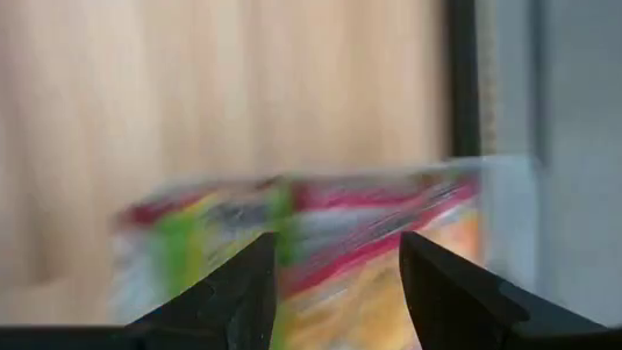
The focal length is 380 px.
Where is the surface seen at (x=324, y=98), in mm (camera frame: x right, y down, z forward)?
(9, -47, 236)

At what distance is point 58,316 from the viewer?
0.660 ft

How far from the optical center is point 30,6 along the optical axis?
0.189m

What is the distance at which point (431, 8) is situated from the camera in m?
0.253

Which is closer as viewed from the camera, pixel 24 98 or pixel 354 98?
pixel 24 98

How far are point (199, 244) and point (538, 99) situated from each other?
10.01 inches

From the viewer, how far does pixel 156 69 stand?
8.17 inches

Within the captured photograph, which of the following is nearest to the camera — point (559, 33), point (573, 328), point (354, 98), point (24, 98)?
point (573, 328)

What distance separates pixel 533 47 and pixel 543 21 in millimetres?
21

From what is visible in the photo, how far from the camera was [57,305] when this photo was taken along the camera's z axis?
0.659ft

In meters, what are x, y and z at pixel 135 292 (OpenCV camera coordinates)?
(-0.099, 0.067, 0.212)

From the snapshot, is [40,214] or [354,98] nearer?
[40,214]

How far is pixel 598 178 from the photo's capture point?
0.302 meters

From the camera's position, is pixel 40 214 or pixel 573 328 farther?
pixel 40 214

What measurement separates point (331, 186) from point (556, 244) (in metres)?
0.191

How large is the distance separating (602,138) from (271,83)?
267 millimetres

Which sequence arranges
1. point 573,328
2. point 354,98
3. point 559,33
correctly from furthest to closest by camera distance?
point 559,33, point 354,98, point 573,328

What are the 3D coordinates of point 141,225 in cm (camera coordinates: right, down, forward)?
(-9.5, 2.8, 21.0)

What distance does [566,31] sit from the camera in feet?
0.917

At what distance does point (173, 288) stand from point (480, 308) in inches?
7.45

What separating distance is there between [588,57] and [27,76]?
0.372m

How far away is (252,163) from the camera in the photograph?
22.6 centimetres

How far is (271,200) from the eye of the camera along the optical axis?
0.750ft
